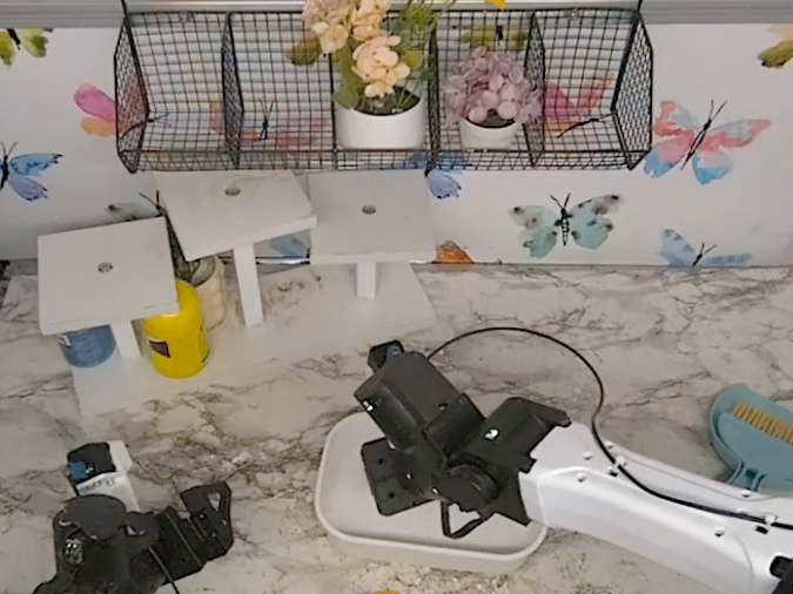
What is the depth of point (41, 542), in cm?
97.0
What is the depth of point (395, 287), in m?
1.201
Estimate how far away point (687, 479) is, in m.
0.553
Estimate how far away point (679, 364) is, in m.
1.134
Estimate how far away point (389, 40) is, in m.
0.824
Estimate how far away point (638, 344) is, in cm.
115.5
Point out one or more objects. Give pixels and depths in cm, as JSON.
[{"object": "blue cup", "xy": [94, 346], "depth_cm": 107.8}, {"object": "yellow bottle", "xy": [177, 346], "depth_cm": 104.4}, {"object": "white pot peach flowers", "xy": [377, 53], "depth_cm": 82.8}, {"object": "white pot purple flowers", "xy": [489, 95], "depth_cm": 88.7}, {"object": "white tiered stand", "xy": [121, 276], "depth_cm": 101.5}, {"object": "glass jar behind bottle", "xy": [216, 274], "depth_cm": 111.1}]
